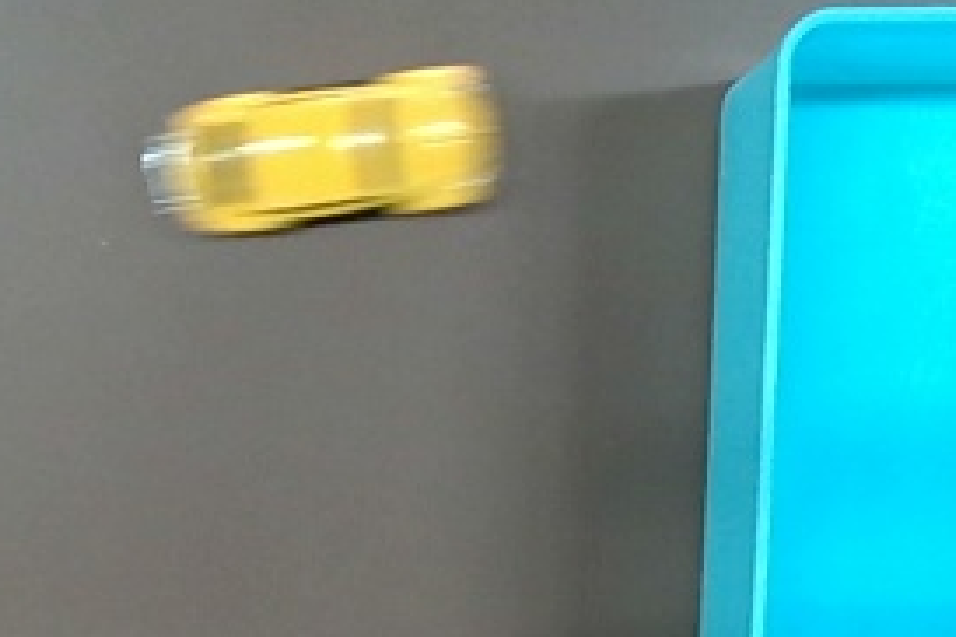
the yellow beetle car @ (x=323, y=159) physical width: 46 millimetres
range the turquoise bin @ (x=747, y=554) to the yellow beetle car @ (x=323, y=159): 198 millimetres
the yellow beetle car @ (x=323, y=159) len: 127 millimetres
